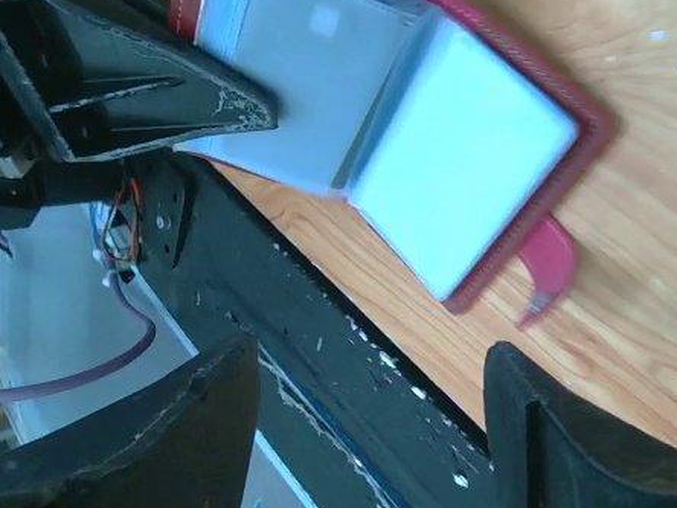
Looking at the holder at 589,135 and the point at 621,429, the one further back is the holder at 589,135.
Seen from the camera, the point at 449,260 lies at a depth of 10.0in.
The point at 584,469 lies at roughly 2.8in from the camera.
